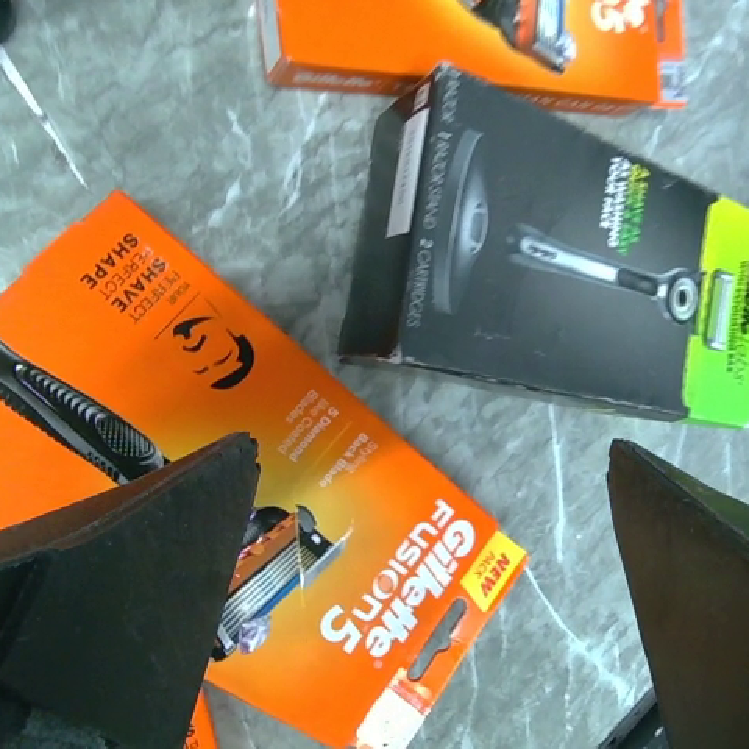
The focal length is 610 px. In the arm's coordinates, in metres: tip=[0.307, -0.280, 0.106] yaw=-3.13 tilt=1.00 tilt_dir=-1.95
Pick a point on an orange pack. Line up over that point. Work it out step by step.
Orange pack: at (579, 55)
Going straight down, the gripper lands at: (334, 430)
Gap right in the picture ~ 0.102 m
Gap up in the picture ~ 0.156 m
Picture right, in the arm's axes = (cos(yaw), sin(yaw)) = (cos(-3.13), sin(-3.13)) = (-1.000, -0.012)
Picture up, in the arm's axes = (-sin(yaw), cos(yaw)) = (0.012, -1.000)
Move = gap right * picture right + gap up * picture up = 0.102 * (-1.000, -0.012) + 0.156 * (0.012, -1.000) = (-0.100, -0.157) m
Target = tip + move = (0.307, -0.280) + (-0.100, -0.157) = (0.207, -0.437) m
Distance to move = sqrt((-0.100)**2 + (-0.157)**2) = 0.186 m
Lined up already (within 0.02 m)? 0.186 >= 0.02, so no
